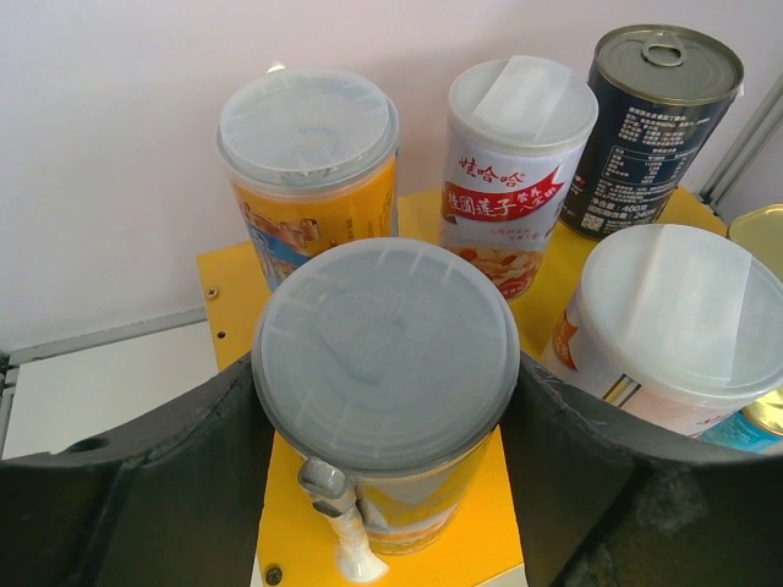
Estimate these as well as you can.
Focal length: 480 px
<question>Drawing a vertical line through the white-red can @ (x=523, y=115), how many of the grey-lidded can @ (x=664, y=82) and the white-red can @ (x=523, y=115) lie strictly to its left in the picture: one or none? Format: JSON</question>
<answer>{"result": "none"}</answer>
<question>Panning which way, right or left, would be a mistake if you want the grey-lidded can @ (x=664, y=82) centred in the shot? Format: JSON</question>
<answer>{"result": "left"}</answer>
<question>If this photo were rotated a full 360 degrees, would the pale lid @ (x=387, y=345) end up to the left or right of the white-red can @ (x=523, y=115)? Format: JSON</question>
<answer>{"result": "left"}</answer>
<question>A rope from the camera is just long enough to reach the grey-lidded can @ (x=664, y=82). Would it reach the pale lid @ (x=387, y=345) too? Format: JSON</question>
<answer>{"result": "yes"}</answer>
